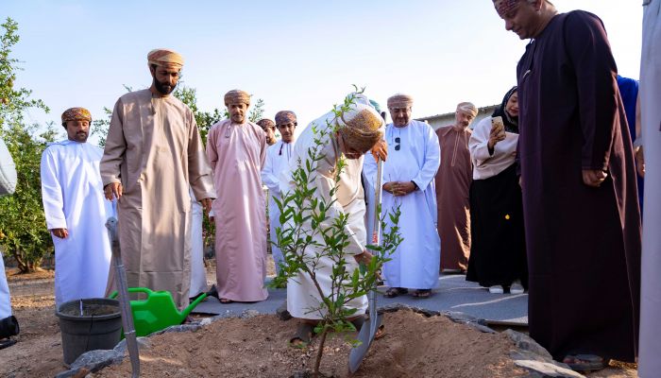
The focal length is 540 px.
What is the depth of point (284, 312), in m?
3.59
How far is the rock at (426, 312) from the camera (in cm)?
333.0
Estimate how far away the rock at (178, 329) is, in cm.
329.3
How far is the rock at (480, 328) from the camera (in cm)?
285.7
